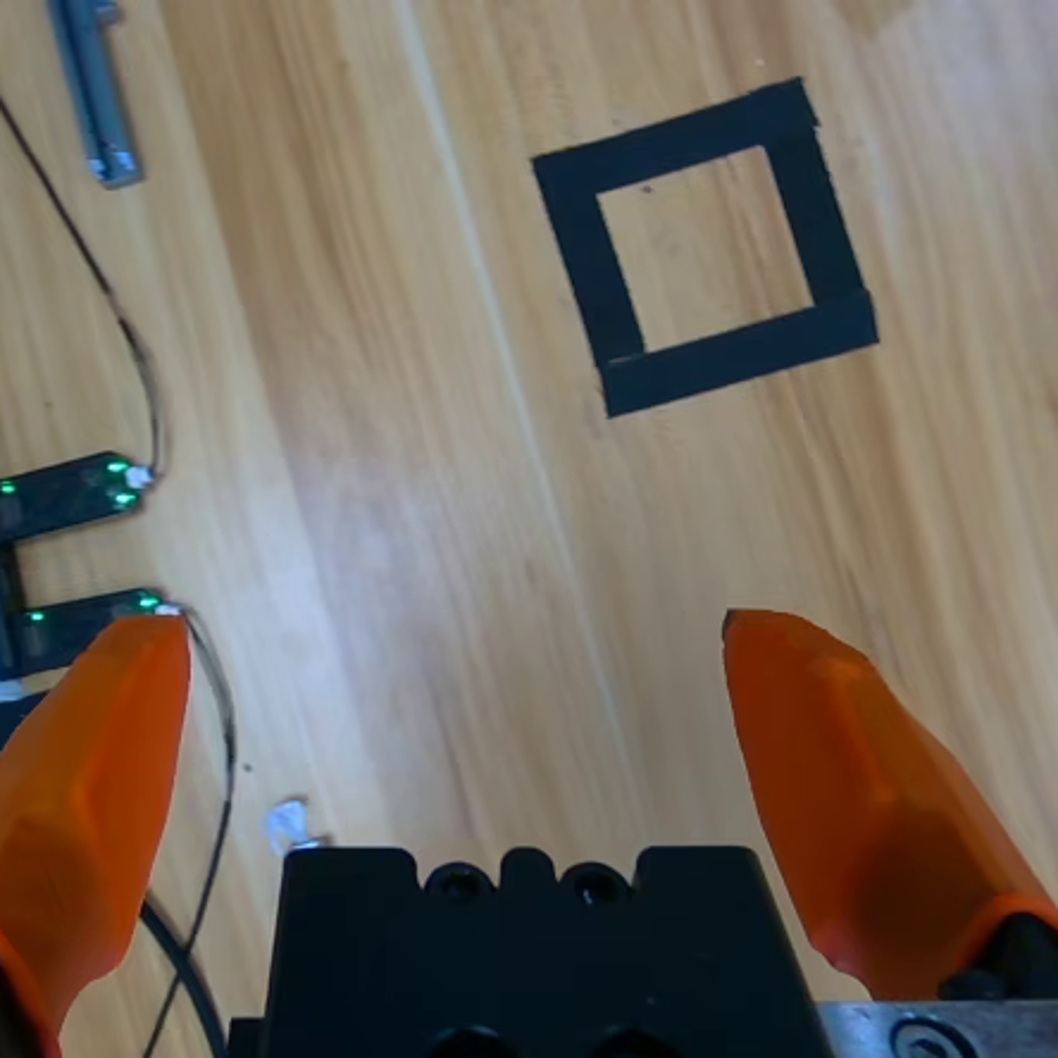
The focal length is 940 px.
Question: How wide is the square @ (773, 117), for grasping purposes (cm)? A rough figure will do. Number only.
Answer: 10

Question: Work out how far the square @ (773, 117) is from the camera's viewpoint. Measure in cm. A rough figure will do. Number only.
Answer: 34

